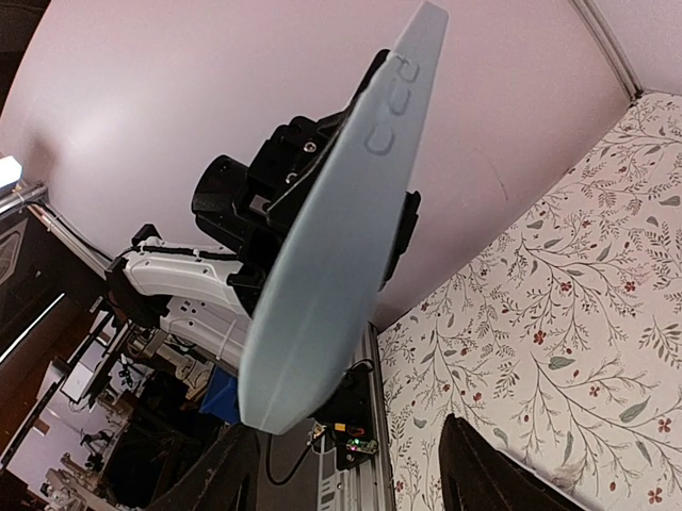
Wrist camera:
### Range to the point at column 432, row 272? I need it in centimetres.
69.1 cm

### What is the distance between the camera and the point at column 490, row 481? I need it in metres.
0.059 m

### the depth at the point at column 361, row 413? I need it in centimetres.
52.5 cm

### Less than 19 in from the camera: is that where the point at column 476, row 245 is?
no

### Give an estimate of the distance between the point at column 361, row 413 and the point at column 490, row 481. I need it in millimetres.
507 mm

